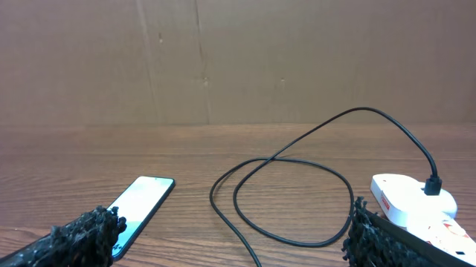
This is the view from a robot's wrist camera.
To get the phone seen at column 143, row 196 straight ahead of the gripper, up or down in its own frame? down
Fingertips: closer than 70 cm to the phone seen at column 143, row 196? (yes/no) yes
